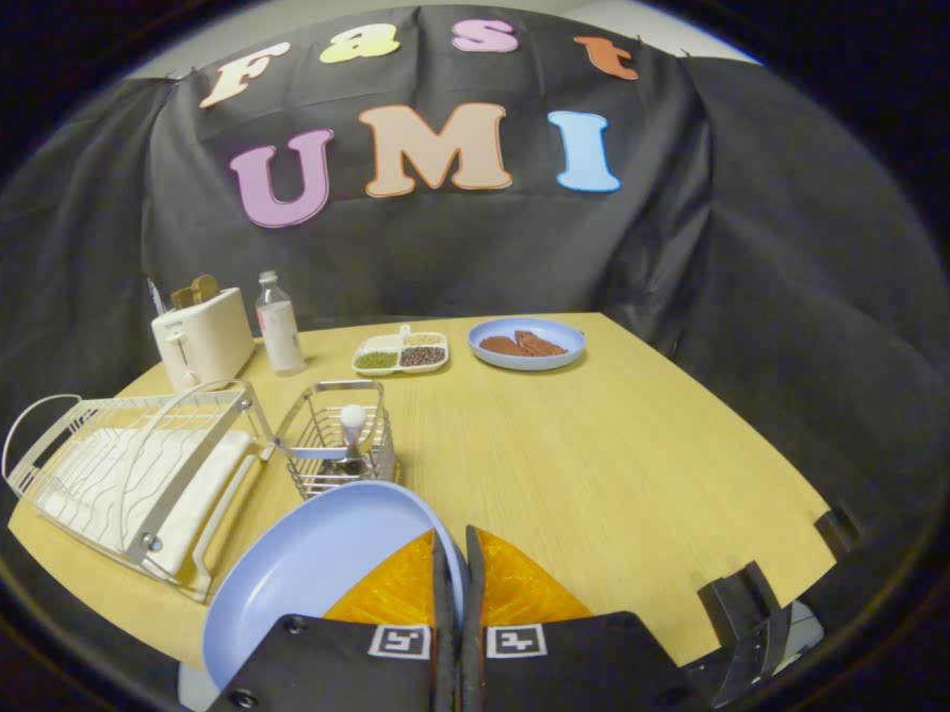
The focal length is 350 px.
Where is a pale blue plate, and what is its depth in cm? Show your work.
Pixel: (498, 327)
Opposite edges: (470, 344), (585, 344)
Size in the image = 585 - 470 = 115 px
Real size ≈ 20.6 cm
Depth = focal length · real size / size in the image = 350 · 20.6 / 115 = 62.7 cm
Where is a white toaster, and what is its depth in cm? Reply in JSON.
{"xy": [205, 341], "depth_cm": 47.0}
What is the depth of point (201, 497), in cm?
25.9
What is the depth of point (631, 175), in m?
0.64
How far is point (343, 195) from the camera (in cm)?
67.5
